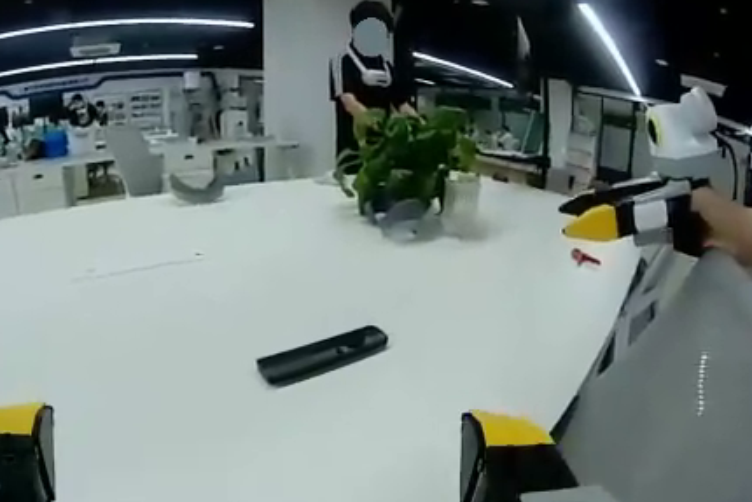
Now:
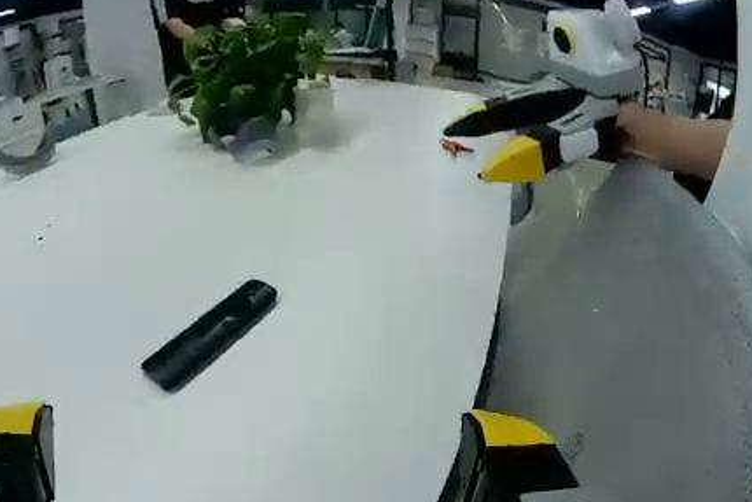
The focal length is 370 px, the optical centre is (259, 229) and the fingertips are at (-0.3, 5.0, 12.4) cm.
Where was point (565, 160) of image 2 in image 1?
[639, 229]
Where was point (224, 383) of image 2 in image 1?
[325, 395]
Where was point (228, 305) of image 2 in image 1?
[345, 338]
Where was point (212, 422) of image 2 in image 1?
[301, 419]
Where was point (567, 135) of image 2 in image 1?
[640, 204]
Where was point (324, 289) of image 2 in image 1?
[431, 345]
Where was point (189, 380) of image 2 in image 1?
[297, 381]
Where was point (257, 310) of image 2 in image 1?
[369, 348]
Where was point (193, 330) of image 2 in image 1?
[310, 347]
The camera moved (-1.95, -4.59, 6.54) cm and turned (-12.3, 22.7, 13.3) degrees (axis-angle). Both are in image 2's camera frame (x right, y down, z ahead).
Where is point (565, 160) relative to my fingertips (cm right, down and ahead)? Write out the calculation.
Same point in image 1: (639, 229)
Lens distortion: too large to triangulate
Depth by eye ≈ 19.8 cm
Right of the camera ≈ 22.4 cm
Down from the camera ≈ -5.1 cm
Offset = (right, down, depth) - fingertips = (22.4, -5.1, 19.8) - (-0.3, 5.0, 12.4) = (22.7, -10.1, 7.4) cm
Is that point where the fingertips would close? no
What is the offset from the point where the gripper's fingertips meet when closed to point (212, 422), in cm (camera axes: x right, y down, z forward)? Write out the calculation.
Same point in image 1: (301, 419)
Lens distortion: significant, but it mostly cancels in the depth
Corrected for the turn = (301, 419) rotated by (12.3, -22.7, -13.3) degrees = (187, 332)
Parallax in y = 332 - 422 = -90 px
Pixels from centre = 332 - 229 = 103 px
Depth = (focal length * move down - pixels from centre * move ahead) / parallax = (370 * (-4.59) - 103 * 6.54) / (-90) = (-1698.3 - 673.62) / (-90) = -2371.92 / (-90) = 26.4 cm
Right of the camera ≈ -3.7 cm
Down from the camera ≈ 15.4 cm
Offset = (right, down, depth) - fingertips = (-3.7, 15.4, 26.4) - (-0.3, 5.0, 12.4) = (-3.4, 10.4, 14.0) cm
Is that point where the fingertips would close? no
